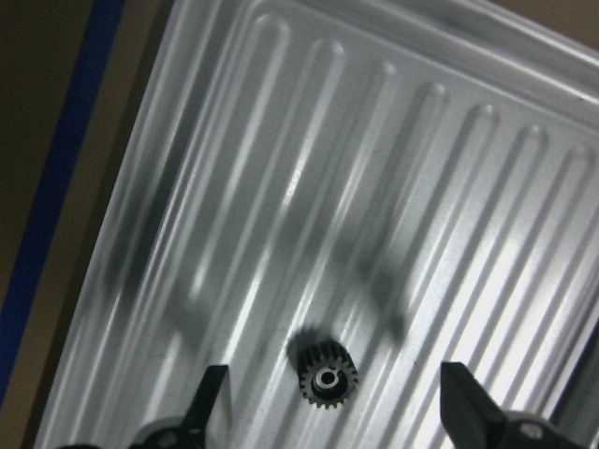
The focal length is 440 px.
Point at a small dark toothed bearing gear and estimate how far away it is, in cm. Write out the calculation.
Position in the image: (328, 371)
Opposite edges: (313, 345), (338, 402)
Apparent span = √((338 − 313)² + (402 − 345)²) = 62 px
True span ≈ 2.2 cm
Depth = focal length × true span / apparent span = 440 × 2.2 / 62 = 15.6 cm
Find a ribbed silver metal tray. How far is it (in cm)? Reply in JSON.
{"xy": [369, 173], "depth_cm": 15.8}
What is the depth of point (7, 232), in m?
0.154
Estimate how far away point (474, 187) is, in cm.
16.1
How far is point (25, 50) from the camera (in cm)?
14.5
